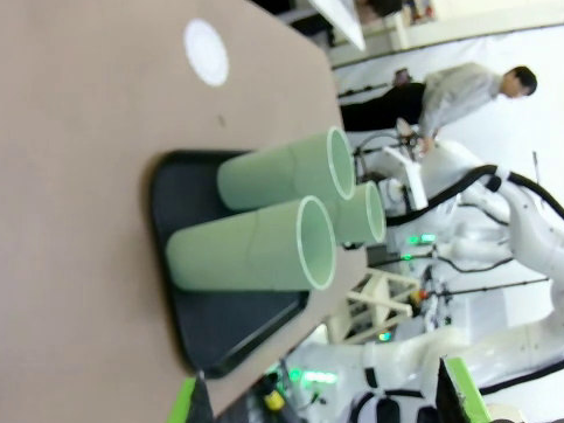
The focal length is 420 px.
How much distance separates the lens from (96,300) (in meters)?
0.35

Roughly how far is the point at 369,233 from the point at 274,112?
291mm

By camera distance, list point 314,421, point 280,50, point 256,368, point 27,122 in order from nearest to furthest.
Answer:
point 27,122 < point 256,368 < point 280,50 < point 314,421

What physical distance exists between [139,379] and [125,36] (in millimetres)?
357

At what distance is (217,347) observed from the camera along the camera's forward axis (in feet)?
1.60

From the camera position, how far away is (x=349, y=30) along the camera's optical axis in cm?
137.9

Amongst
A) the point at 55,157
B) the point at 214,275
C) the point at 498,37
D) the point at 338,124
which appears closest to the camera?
the point at 55,157

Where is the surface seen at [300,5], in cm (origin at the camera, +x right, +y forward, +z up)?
(5.4, 118.7, 62.4)

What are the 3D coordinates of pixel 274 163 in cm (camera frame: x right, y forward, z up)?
(-0.8, 49.1, 5.6)

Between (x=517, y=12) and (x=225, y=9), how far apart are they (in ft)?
12.75

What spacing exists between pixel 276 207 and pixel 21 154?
22.9 centimetres

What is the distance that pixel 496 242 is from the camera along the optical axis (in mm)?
2265

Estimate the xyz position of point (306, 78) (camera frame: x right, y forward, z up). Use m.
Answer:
(0.053, 0.899, 0.289)

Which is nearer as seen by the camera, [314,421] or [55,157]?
[55,157]

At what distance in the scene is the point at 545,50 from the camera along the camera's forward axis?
257.3cm

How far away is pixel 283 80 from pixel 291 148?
1.148ft

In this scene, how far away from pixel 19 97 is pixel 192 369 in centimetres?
32.6

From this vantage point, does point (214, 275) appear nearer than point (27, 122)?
No

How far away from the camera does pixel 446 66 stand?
270.4cm

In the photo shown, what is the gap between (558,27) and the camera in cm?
242.7

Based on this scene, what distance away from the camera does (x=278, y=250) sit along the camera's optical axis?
363mm

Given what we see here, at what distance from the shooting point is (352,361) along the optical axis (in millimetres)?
941

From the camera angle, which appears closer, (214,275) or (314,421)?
(214,275)
